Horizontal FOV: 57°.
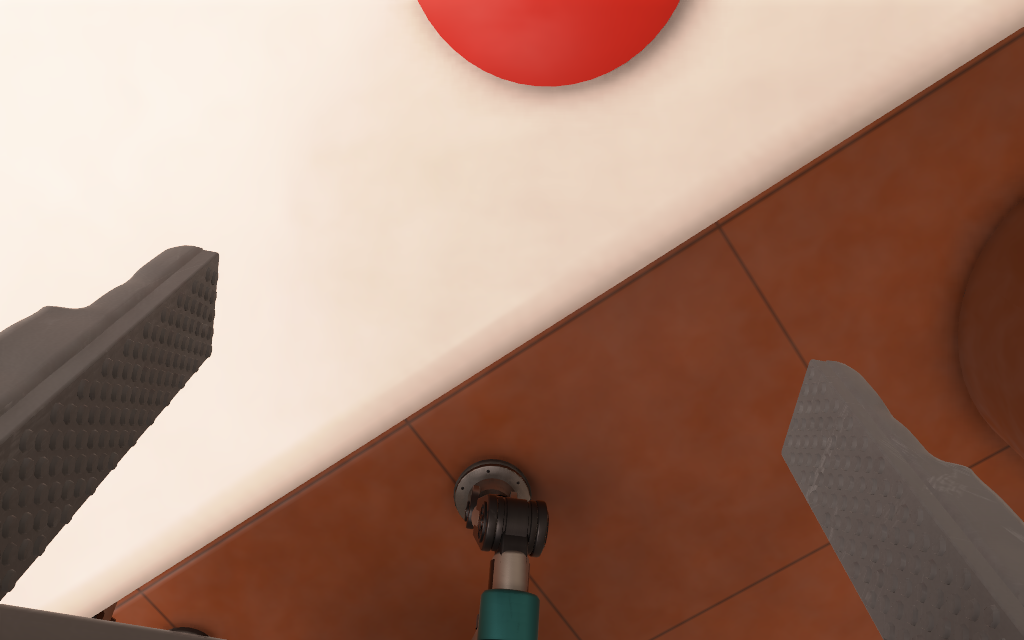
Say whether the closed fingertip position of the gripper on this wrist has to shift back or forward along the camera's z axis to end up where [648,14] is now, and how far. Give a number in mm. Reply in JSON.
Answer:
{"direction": "forward", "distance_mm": 20}

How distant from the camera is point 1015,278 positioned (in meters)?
1.043

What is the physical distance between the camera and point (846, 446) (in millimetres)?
180

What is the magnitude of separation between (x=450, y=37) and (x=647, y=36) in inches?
1.90

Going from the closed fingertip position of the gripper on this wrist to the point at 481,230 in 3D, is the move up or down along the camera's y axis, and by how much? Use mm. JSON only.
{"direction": "up", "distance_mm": 32}

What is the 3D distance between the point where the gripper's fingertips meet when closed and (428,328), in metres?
0.064

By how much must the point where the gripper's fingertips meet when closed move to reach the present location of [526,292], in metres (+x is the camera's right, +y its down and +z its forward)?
(0.005, -0.016, 0.055)

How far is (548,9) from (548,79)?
0.017 metres

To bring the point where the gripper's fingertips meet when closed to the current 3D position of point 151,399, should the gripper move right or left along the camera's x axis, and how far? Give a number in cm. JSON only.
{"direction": "left", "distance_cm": 6.4}

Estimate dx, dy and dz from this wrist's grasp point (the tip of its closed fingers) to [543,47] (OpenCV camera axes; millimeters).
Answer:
(8, -74, 22)

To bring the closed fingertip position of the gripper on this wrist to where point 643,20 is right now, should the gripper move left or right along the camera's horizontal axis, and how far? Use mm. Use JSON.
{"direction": "right", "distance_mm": 32}

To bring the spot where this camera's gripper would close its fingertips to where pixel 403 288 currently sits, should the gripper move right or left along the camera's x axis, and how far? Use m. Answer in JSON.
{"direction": "left", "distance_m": 0.030}

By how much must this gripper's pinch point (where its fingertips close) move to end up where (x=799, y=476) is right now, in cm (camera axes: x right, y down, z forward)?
(6.1, 2.5, -0.9)

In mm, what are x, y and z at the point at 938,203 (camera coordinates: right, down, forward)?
(501, -137, 1112)

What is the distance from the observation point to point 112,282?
26.4 centimetres

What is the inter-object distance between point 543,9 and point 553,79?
17 millimetres

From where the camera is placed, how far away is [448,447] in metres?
1.228

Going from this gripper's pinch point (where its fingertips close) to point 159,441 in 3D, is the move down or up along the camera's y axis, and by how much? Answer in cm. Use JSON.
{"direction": "down", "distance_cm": 2.8}

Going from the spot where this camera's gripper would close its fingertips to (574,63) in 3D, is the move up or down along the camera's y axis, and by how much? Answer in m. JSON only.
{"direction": "up", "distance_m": 0.071}

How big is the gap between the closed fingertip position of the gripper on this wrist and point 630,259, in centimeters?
6.9
